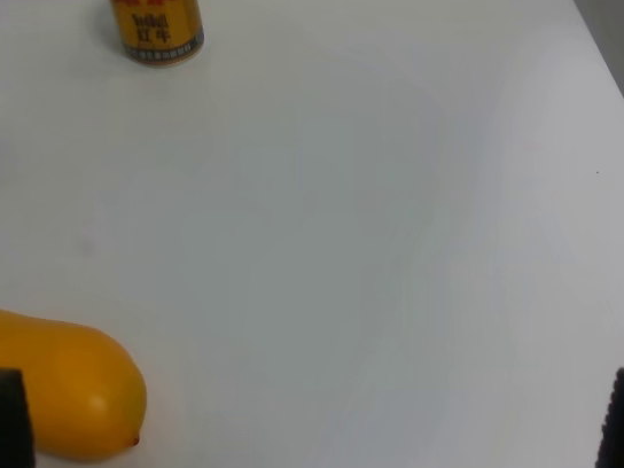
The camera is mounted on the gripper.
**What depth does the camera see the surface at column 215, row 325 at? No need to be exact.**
42 centimetres.

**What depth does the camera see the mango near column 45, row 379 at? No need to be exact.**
34 centimetres.

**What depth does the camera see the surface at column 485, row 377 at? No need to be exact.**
40 centimetres.

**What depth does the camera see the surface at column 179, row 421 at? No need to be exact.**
38 centimetres.

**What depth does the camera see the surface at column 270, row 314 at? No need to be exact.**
42 centimetres.

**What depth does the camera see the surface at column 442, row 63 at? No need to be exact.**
56 centimetres.

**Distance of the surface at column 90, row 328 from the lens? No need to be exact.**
38 centimetres.

